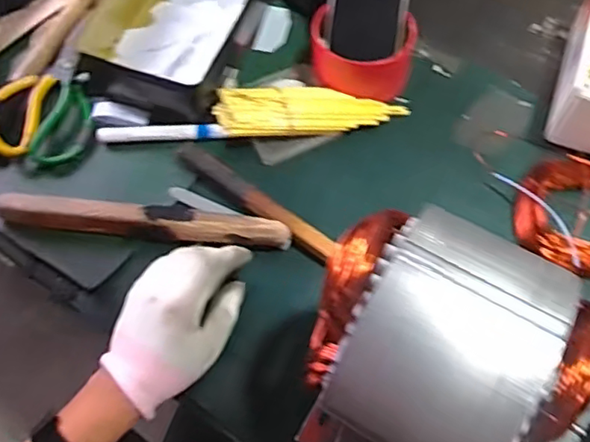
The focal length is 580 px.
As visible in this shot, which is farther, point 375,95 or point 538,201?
point 375,95

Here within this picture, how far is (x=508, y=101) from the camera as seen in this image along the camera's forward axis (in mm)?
630

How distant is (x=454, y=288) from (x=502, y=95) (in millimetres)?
376

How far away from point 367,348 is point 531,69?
458 millimetres

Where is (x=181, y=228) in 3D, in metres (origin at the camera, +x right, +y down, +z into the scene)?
(-0.105, 0.007, 0.545)

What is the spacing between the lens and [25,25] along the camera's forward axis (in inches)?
26.99

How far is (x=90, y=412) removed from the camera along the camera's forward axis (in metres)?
0.467

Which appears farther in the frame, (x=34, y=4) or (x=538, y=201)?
(x=34, y=4)

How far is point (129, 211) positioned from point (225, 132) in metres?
0.127

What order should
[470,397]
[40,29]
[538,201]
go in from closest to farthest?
1. [470,397]
2. [538,201]
3. [40,29]

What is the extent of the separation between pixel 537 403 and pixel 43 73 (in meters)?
0.575

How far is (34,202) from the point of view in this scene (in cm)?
55.9

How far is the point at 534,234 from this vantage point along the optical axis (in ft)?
1.818

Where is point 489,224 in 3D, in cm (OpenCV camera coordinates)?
(19.2, 0.3, 57.5)

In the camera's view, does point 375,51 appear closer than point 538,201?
No

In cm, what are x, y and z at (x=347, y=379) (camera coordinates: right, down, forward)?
(3.0, 9.0, 33.2)

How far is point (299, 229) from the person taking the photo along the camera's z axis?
1.788ft

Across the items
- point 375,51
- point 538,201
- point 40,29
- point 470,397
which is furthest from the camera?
point 40,29

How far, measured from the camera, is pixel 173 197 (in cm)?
58.0

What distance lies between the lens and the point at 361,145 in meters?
0.614

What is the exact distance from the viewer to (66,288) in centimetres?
54.8

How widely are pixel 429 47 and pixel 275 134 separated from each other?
0.701ft

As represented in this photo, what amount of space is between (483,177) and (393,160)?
93mm
